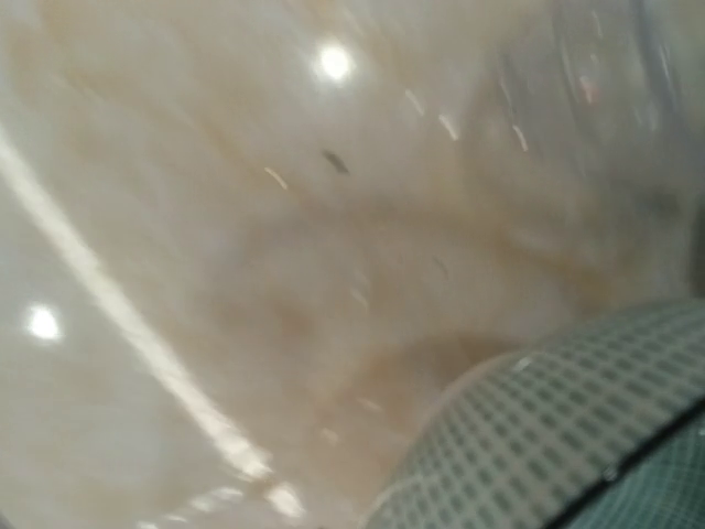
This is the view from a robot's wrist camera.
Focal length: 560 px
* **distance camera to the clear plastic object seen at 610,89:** 18 centimetres
